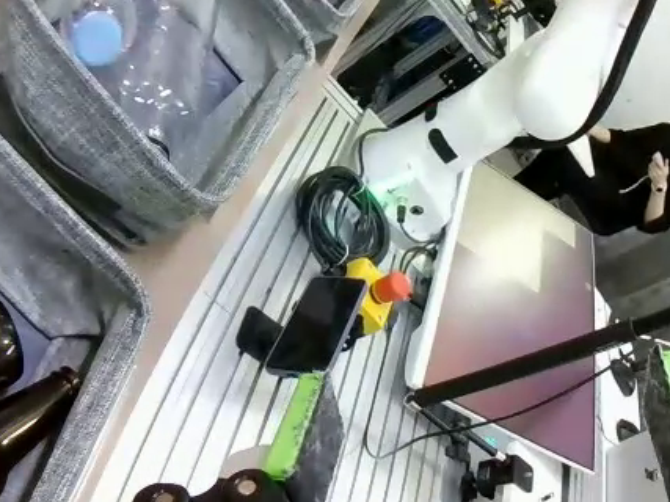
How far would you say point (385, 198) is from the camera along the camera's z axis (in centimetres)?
89.3

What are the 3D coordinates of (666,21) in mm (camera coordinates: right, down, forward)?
(1909, -1336, 2725)

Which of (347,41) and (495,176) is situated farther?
(495,176)

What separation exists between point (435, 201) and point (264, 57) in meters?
0.43

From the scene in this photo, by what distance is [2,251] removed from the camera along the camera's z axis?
1.081 ft

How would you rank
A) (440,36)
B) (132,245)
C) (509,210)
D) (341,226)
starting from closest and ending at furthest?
(132,245), (341,226), (509,210), (440,36)

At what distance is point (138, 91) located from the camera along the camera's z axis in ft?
1.28

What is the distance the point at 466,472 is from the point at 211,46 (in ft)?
2.28

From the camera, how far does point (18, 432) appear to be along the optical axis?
269 millimetres

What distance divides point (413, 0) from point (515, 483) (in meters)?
1.55

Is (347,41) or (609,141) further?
(609,141)

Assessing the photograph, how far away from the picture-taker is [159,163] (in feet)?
1.12

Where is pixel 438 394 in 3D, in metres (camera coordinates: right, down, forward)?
(0.119, 0.168, 0.643)

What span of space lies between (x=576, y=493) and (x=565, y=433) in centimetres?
11.0

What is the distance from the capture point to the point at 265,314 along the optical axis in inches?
26.95

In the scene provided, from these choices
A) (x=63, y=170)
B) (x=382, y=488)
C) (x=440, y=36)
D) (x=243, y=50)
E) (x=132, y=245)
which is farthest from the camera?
(x=440, y=36)

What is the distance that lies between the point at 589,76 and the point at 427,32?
5.571ft

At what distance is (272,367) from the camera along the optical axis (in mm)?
571

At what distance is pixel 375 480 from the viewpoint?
69.4cm

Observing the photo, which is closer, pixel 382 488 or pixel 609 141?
pixel 382 488

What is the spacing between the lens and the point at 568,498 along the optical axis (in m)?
0.80

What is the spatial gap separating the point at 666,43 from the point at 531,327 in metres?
2.83

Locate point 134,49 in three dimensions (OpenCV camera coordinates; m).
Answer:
(-0.155, -0.151, 0.397)
